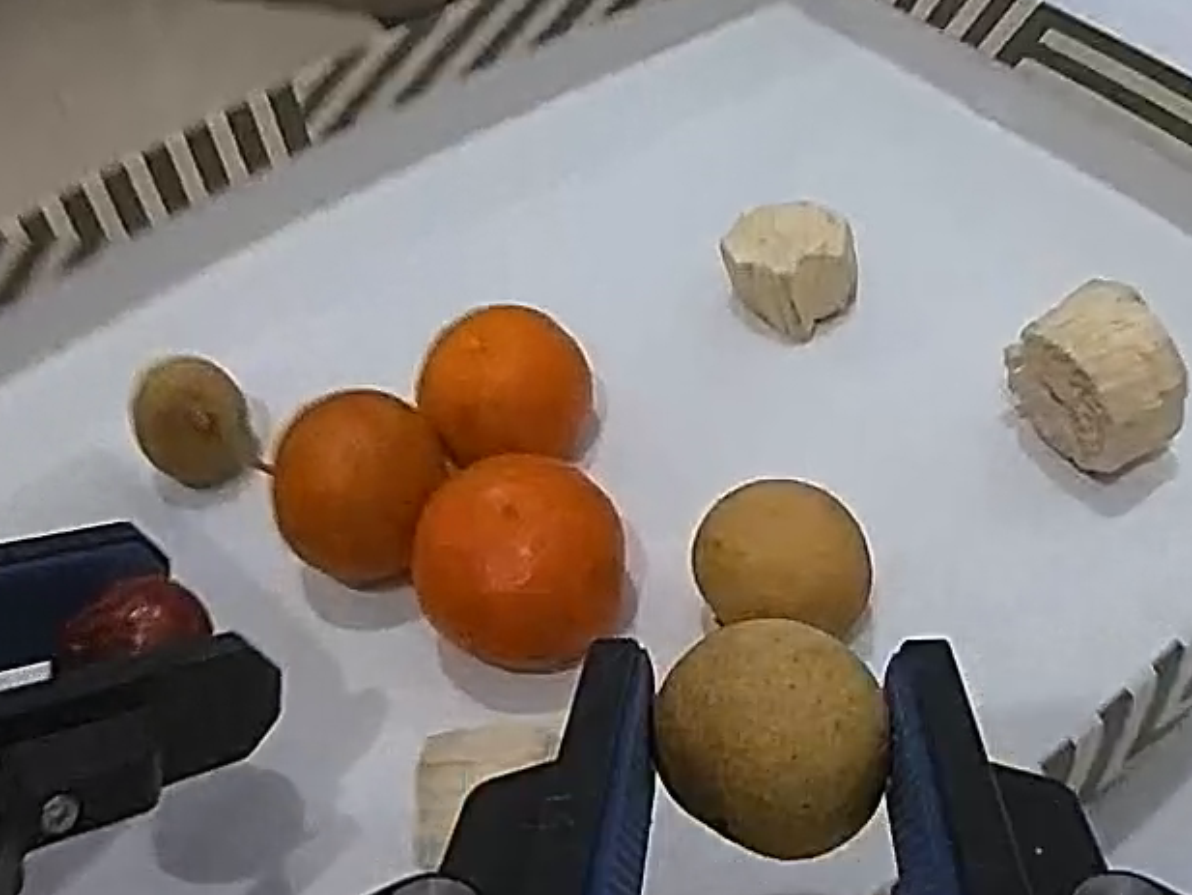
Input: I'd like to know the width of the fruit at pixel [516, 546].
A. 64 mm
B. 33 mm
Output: B
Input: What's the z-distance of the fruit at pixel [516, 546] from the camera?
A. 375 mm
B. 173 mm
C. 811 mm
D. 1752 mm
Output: B
